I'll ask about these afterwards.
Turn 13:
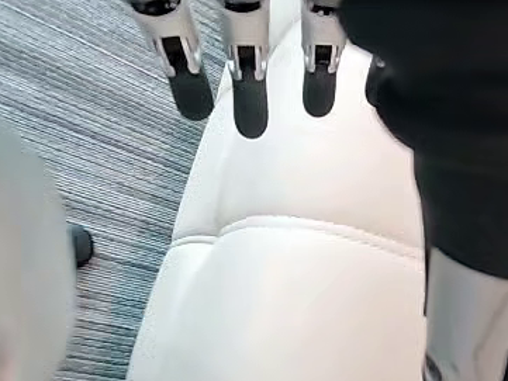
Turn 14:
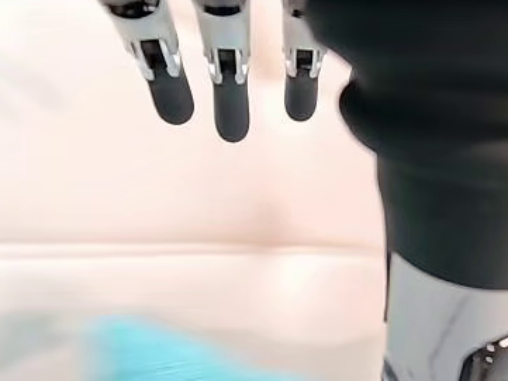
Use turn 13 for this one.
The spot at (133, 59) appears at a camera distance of 665 millimetres.
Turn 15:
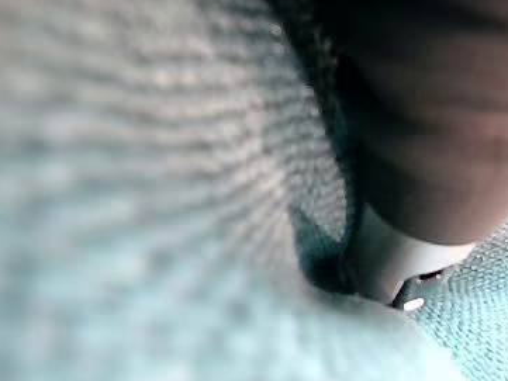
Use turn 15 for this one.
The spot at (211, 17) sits 53 millimetres from the camera.
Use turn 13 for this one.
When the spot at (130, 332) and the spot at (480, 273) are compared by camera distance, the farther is the spot at (130, 332).
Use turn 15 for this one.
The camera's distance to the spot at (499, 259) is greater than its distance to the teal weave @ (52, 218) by 61 millimetres.
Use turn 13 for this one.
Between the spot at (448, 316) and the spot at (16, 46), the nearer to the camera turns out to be the spot at (448, 316).
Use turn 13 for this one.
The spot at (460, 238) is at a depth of 61 millimetres.
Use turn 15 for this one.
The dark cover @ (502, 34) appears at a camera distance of 49 millimetres.
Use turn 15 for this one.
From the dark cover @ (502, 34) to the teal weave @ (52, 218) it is 52 millimetres.
